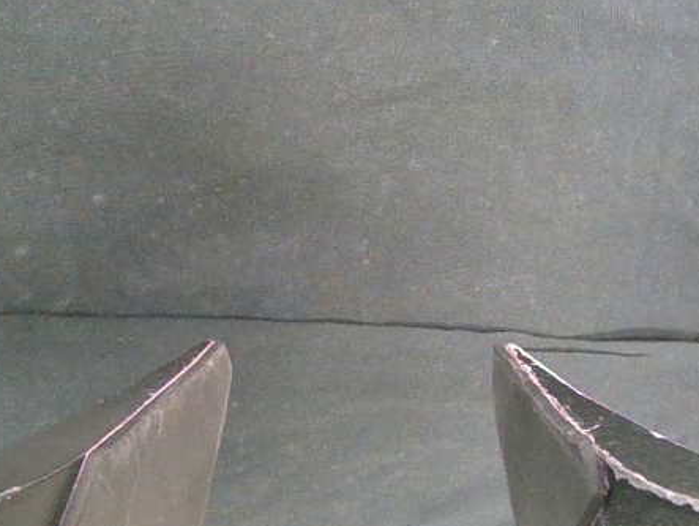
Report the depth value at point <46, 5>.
15.1 centimetres
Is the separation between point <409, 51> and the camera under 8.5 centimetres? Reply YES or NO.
NO
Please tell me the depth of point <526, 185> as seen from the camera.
23.3 centimetres
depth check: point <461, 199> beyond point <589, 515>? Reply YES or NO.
YES
